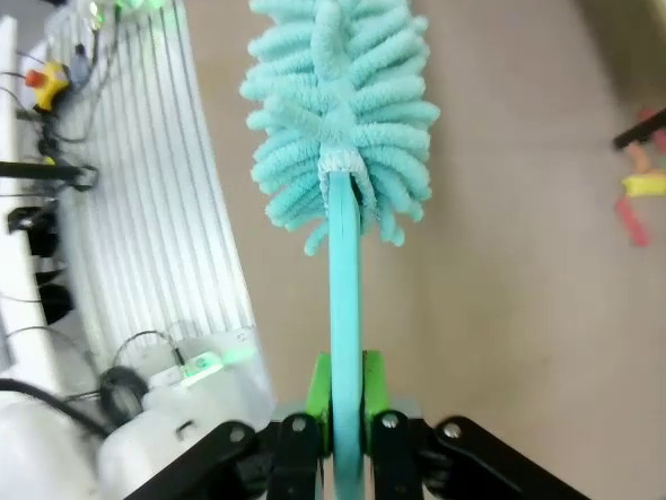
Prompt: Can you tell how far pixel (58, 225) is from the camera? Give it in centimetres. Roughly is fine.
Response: 72 centimeters

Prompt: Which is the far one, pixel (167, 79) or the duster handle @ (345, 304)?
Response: pixel (167, 79)

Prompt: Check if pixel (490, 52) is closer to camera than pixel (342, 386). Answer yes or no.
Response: no

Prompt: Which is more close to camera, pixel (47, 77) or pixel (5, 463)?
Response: pixel (5, 463)

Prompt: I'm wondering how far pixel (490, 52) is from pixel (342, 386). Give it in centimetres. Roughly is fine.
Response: 34 centimeters

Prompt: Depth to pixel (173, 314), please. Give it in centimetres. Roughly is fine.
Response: 63 centimeters

